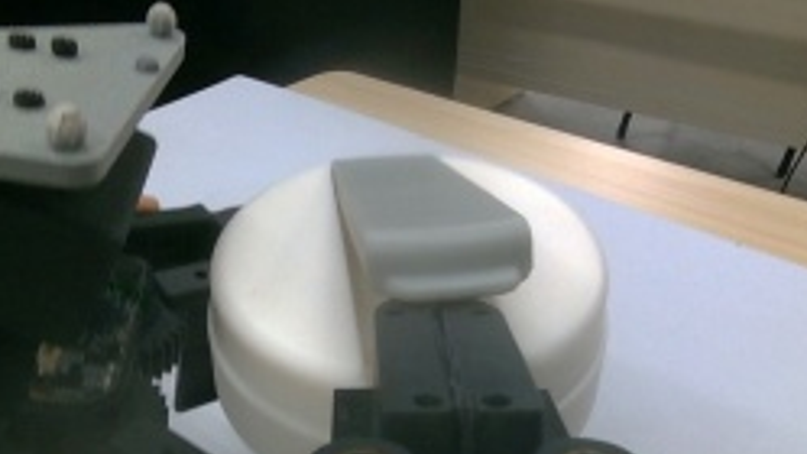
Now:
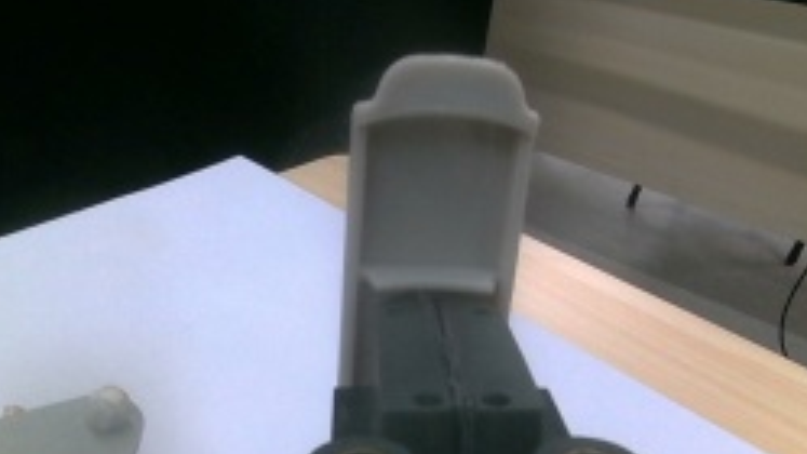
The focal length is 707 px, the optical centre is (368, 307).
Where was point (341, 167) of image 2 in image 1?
[342, 81]
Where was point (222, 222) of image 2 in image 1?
[230, 126]
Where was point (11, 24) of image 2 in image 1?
out of view
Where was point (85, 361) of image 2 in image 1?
hidden
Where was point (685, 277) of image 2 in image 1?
hidden
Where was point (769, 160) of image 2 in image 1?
[747, 69]
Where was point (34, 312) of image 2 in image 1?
hidden
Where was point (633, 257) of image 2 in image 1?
hidden
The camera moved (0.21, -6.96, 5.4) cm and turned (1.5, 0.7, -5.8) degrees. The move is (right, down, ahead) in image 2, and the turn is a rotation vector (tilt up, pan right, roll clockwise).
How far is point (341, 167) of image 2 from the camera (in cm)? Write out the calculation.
Match in image 1: (342, 81)
Lens distortion: small
Corrected for the turn = (342, 81) rotated by (-1.5, -0.7, 5.8) degrees = (355, 99)
Parallax in y = 99 − 167 = -68 px
Pixels from centre = 99 − 307 = -208 px
Depth = (focal length × move down − pixels from centre × move ahead) / parallax = (707 × (-6.96) − (-208) × 5.4) / (-68) = (-4920.72 − (-1123.2)) / (-68) = -3797.52 / (-68) = 55.8 cm
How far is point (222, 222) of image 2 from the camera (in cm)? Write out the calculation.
Match in image 1: (230, 126)
Lens distortion: small
Corrected for the turn = (230, 126) rotated by (-1.5, -0.7, 5.8) degrees = (240, 132)
Parallax in y = 132 − 222 = -90 px
Pixels from centre = 132 − 307 = -175 px
Depth = (focal length × move down − pixels from centre × move ahead) / parallax = (707 × (-6.96) − (-175) × 5.4) / (-90) = (-4920.72 − (-945)) / (-90) = -3975.72 / (-90) = 44.2 cm
